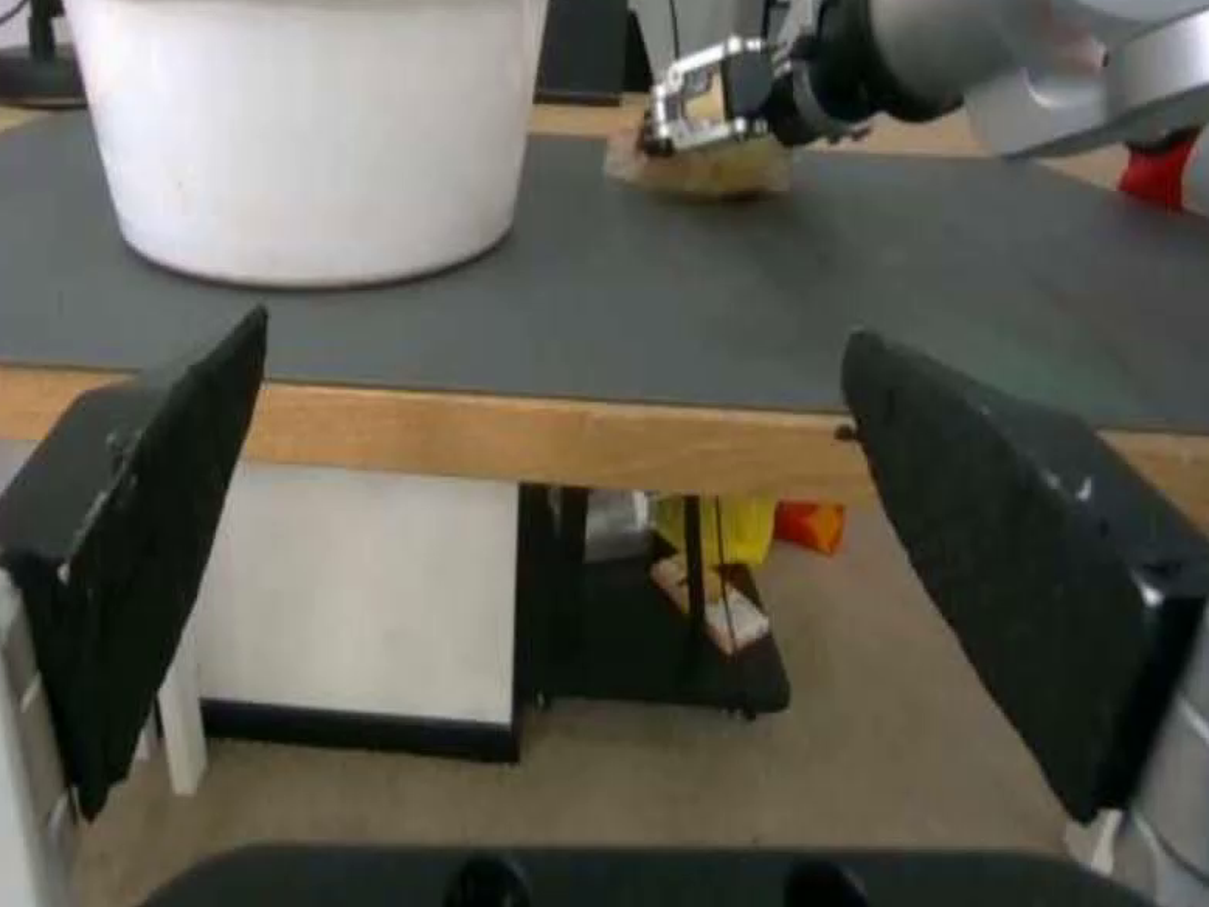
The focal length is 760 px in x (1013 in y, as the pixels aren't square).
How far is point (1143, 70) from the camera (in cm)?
21.6
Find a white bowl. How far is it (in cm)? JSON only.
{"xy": [306, 125], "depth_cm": 28.7}
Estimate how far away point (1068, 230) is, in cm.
45.3
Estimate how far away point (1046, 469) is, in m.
0.084
